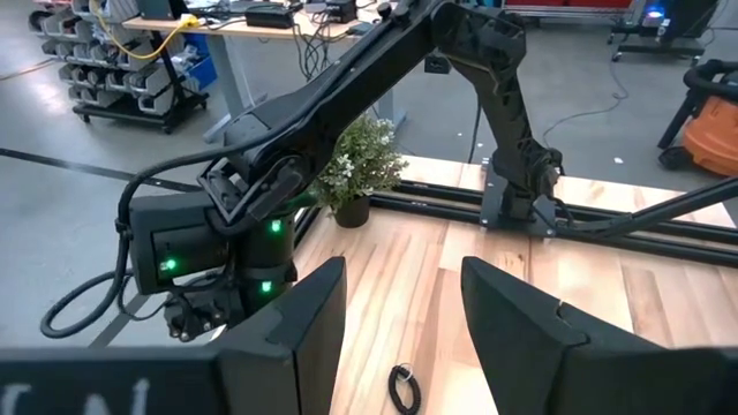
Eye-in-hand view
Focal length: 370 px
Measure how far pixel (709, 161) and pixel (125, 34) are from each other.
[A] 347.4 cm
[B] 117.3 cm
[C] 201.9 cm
[A]
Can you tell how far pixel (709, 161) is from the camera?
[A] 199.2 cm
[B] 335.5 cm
[A]
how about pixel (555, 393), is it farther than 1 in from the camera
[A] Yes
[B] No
[A]
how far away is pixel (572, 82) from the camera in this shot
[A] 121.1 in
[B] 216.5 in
[A]
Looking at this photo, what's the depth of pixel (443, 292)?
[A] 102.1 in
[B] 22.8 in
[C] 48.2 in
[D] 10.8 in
[B]
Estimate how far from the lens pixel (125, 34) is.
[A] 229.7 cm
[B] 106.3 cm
[A]
